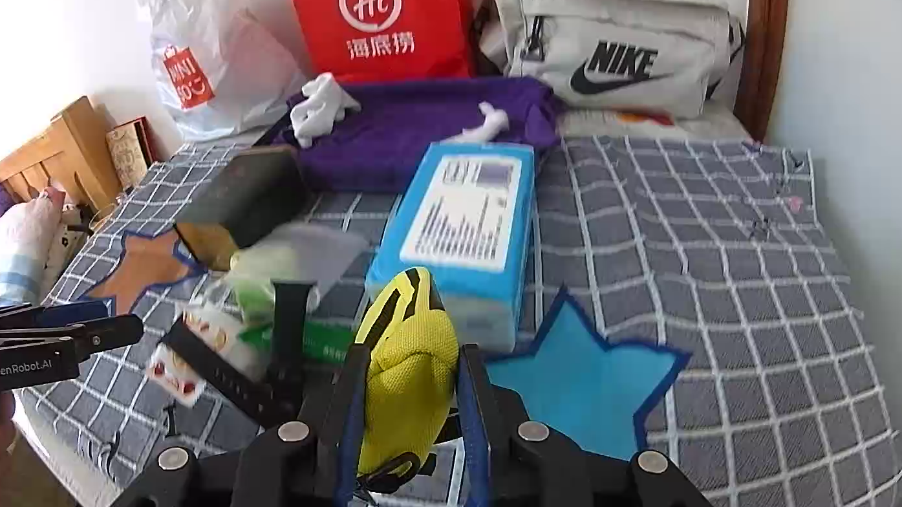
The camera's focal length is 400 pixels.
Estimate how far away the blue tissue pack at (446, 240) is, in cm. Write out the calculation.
Real size ≈ 9.2 cm
Endpoints: (384, 234), (528, 250)
Size in the image = √((528 − 384)² + (250 − 234)²) = 145 px
Depth = focal length × real size ÷ size in the image = 400 × 9.2 ÷ 145 = 25.4 cm
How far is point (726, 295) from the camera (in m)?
0.235
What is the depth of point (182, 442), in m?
0.224
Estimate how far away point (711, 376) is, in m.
0.194
